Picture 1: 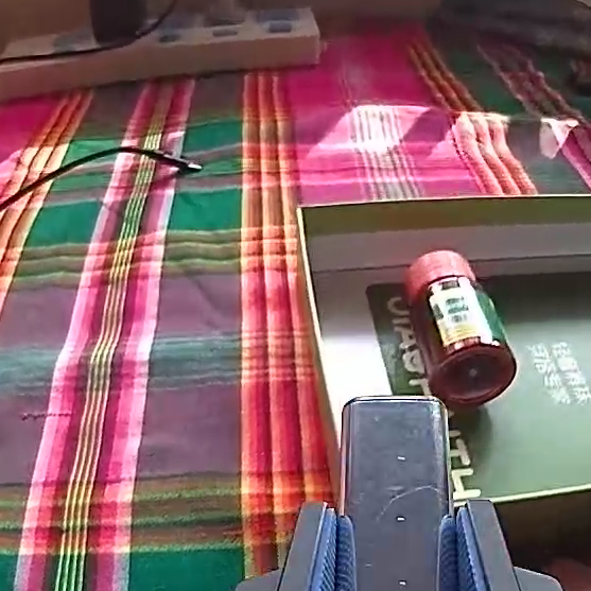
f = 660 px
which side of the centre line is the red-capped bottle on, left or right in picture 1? right
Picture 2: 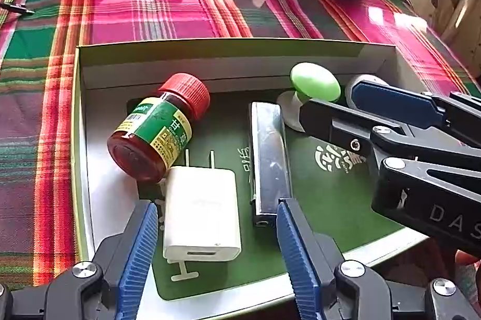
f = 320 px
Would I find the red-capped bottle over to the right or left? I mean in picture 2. left
